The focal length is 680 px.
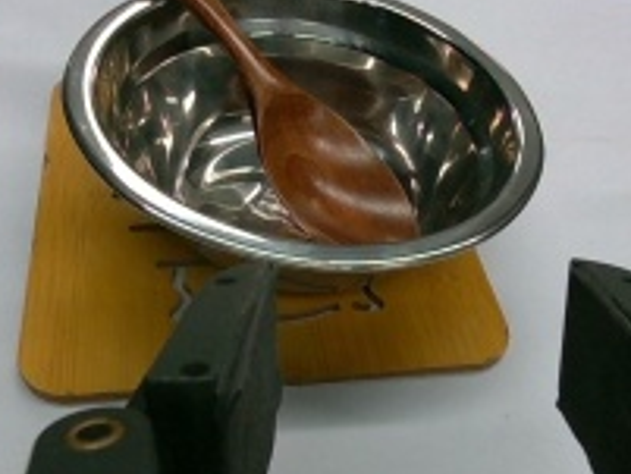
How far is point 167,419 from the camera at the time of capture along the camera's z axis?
0.236 feet

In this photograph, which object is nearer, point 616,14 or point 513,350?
point 513,350

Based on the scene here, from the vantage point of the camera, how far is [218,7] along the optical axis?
0.730 feet

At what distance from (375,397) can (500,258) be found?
2.99 inches

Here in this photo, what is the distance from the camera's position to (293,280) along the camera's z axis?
202 millimetres

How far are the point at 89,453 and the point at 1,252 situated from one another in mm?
162

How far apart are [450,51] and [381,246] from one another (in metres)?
0.105

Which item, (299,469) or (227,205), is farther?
(227,205)

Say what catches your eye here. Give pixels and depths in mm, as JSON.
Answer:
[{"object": "steel bowl", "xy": [189, 120], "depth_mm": 234}]

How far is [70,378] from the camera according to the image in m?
0.180

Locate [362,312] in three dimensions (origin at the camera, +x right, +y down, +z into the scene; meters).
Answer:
(0.015, 0.023, 0.207)

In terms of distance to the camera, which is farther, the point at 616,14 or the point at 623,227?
the point at 616,14

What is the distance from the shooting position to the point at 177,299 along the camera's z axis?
0.201m

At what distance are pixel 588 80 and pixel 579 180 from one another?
3.20 inches

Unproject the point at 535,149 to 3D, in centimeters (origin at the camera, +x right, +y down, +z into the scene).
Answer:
(6.5, -2.6, 19.9)

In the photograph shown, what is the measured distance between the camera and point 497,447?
0.184m

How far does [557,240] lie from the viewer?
24.6 centimetres

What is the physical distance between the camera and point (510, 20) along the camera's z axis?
1.171 feet
